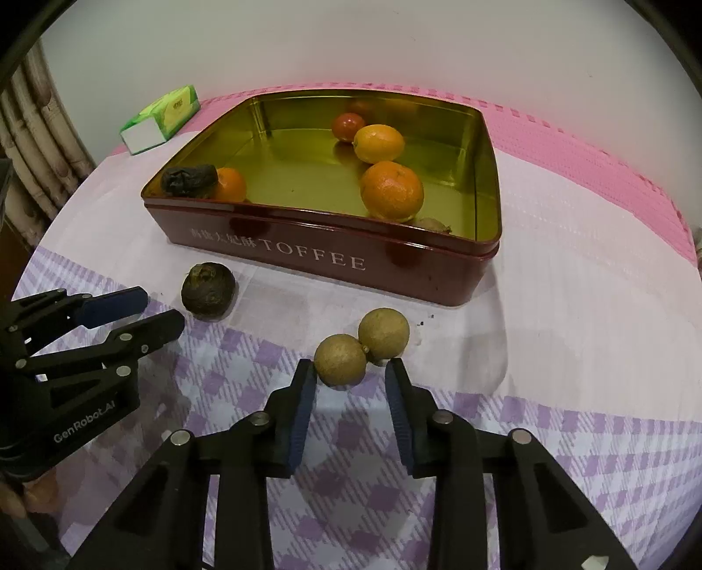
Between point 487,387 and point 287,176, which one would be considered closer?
point 487,387

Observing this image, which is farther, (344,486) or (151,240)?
(151,240)

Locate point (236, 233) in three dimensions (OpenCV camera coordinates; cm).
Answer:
(-6.4, -3.7, 14.2)

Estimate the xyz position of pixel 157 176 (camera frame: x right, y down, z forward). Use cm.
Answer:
(-14.8, -9.4, 15.4)

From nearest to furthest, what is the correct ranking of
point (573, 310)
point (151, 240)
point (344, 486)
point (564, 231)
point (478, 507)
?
point (478, 507)
point (344, 486)
point (573, 310)
point (564, 231)
point (151, 240)

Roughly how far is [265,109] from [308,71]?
0.613ft

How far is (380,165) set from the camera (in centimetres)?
15.2

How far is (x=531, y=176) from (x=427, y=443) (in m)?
0.258

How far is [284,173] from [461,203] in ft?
0.480

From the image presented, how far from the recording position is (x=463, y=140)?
7.96 inches

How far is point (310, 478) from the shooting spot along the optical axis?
0.340 feet

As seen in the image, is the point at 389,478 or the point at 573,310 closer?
the point at 389,478

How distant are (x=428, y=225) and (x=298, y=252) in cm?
7.3

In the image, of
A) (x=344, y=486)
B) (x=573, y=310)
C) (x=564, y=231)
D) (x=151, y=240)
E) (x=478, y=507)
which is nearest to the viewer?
(x=478, y=507)

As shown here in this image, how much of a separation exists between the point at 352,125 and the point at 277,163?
76 millimetres

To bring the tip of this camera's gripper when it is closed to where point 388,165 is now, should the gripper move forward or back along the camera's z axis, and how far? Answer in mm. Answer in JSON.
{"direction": "forward", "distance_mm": 21}

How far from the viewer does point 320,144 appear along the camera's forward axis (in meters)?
0.230

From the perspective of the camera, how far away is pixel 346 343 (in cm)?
11.5

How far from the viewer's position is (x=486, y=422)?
4.04 inches

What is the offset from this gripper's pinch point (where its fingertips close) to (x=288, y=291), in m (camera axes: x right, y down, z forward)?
(-0.036, -0.040, 0.023)

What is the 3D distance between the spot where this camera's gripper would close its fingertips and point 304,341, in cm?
2.9

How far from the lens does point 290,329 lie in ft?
0.464

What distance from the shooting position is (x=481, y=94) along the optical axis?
0.276 meters

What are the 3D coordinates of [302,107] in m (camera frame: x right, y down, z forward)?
(-0.048, -0.194, 0.224)

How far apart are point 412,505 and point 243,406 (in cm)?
9.6

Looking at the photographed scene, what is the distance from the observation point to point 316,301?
0.486 feet

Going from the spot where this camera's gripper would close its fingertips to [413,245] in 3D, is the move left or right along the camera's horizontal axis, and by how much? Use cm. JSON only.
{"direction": "right", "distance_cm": 2.6}
